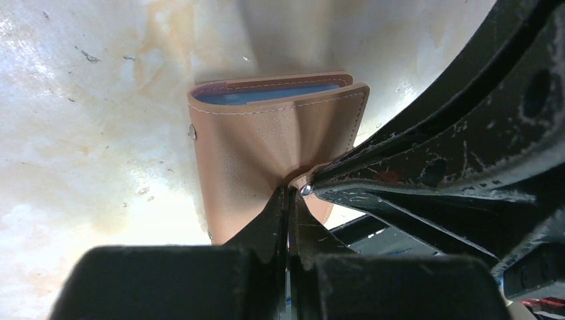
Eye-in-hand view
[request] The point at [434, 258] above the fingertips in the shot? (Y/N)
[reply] N
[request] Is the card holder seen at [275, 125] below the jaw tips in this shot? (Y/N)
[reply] N
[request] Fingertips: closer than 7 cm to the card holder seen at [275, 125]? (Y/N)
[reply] Y
